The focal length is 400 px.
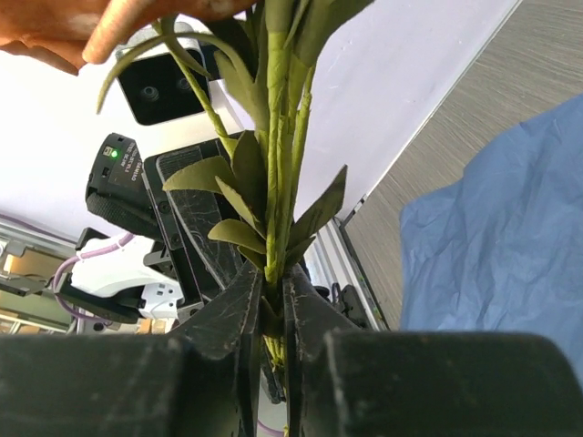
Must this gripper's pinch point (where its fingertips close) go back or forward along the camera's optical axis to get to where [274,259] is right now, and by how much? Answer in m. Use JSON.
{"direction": "back", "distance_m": 0.027}

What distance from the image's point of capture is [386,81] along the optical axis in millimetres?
694

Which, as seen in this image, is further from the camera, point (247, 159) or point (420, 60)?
point (420, 60)

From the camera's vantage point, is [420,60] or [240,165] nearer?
[240,165]

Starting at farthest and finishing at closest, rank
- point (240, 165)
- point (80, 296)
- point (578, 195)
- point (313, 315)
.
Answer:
point (80, 296) → point (578, 195) → point (240, 165) → point (313, 315)

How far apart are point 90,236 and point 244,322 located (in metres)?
0.485

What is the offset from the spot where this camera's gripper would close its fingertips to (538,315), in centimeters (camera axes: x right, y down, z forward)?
(25.6, 8.0, 24.9)

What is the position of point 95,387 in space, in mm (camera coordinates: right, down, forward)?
(-16, 14, 31)

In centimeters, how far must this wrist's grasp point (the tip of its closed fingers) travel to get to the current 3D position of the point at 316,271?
63.4

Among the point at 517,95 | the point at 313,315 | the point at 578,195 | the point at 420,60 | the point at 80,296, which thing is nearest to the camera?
the point at 313,315

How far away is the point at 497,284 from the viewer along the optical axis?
0.446 metres

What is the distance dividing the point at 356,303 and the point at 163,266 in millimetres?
383

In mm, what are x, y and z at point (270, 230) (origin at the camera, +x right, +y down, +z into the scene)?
(-7, 4, 121)

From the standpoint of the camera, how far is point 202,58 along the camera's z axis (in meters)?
0.191

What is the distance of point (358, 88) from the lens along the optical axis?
0.694 metres

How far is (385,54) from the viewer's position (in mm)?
667

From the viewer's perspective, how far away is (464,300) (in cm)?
46.9

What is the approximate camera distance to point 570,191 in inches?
16.53

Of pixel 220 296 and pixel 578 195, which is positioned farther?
pixel 578 195

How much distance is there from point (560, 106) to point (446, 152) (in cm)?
17.1

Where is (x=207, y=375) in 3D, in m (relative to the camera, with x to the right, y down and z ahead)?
(-0.009, 0.018, 0.044)

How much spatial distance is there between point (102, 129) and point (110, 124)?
19mm

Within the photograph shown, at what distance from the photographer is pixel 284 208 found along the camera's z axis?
118 millimetres

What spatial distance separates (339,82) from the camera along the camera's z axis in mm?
684

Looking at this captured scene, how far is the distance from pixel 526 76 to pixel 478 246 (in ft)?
0.815

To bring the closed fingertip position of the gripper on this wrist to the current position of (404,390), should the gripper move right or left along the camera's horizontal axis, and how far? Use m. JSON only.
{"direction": "right", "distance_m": 0.016}

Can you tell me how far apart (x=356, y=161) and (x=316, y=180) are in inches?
3.40
